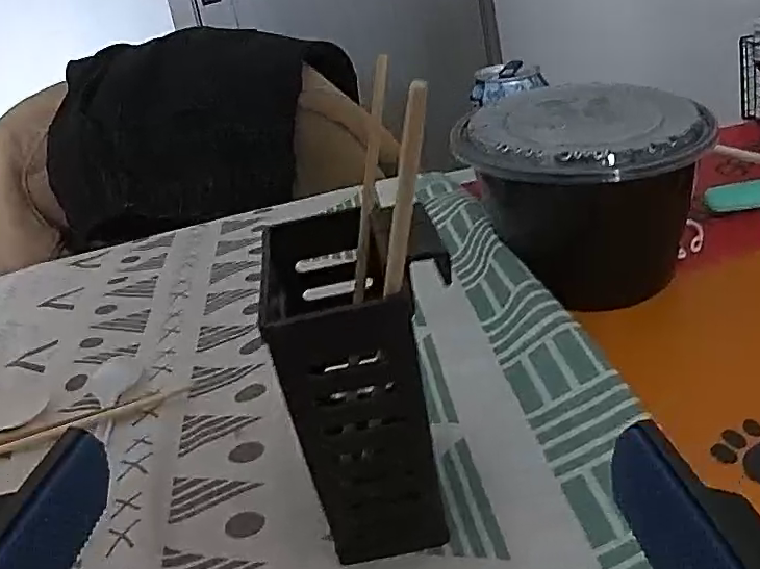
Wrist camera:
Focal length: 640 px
Q: Check whether the black utensil holder measures more than 8 cm from side to side.
A: no
Q: From where this photo was taken, how far away is the black utensil holder? [cm] A rough figure will do.
A: 20
Q: Along the viewing direction, how far away is the thin wooden chopstick located at (395, 270)? [cm] A rough figure will do.
A: 19
